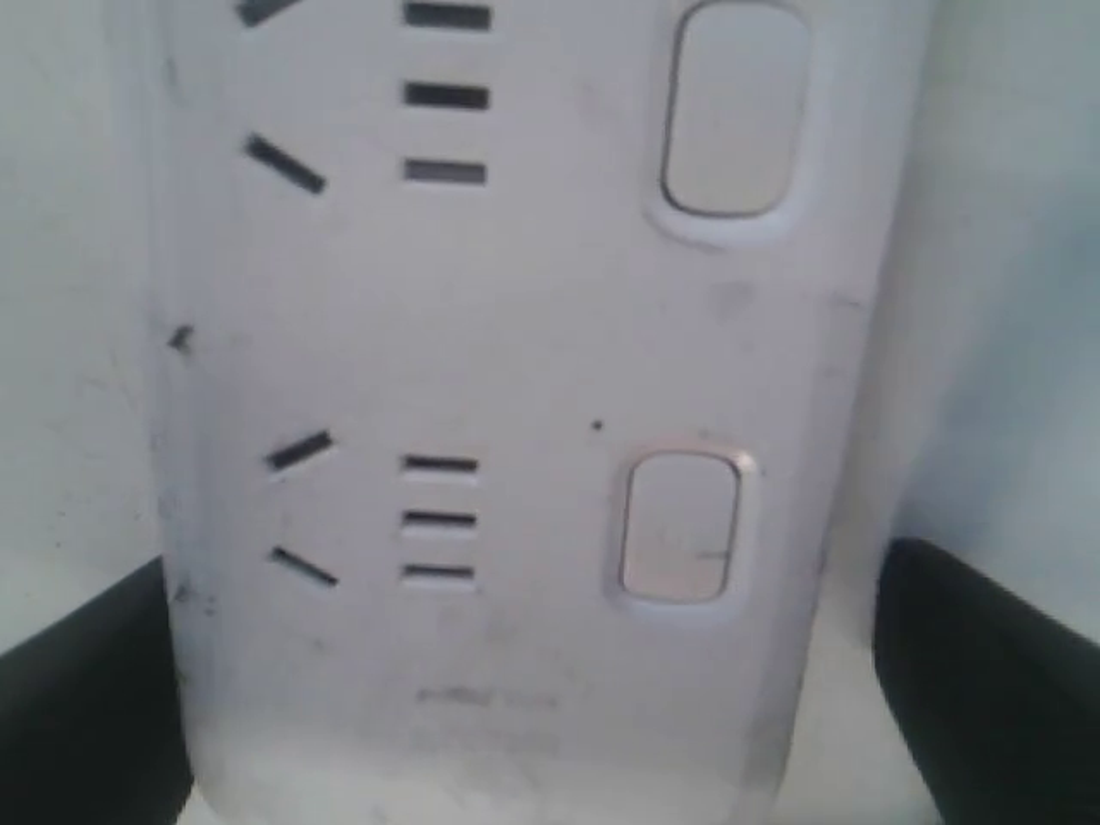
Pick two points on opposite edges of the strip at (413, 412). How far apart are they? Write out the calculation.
Real size ≈ 6.8 cm
Endpoints: (150, 412), (849, 412)
Size in pixels = 849 − 150 = 699 px
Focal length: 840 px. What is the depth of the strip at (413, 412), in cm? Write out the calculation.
Depth = focal length × real size / size in pixels = 840 × 6.8 / 699 = 8.2 cm
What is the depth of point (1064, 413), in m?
0.112
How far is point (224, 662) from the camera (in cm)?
9.3
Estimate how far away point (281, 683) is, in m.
0.093
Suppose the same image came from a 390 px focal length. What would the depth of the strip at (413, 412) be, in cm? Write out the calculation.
Depth = focal length × real size / size in pixels = 390 × 6.8 / 699 = 3.8 cm
